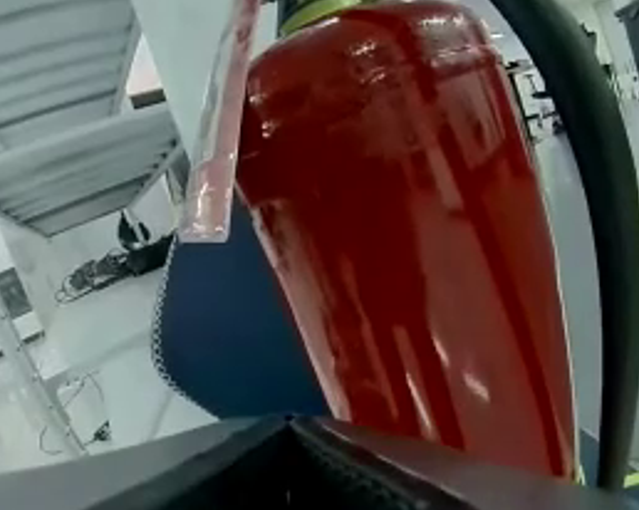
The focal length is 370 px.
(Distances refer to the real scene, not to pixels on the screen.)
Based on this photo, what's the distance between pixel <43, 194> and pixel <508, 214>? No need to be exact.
121 centimeters

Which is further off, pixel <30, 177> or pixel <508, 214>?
Pixel <30, 177>

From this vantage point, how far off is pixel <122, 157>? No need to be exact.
96 centimeters

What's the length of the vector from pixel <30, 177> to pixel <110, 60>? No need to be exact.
67 centimeters

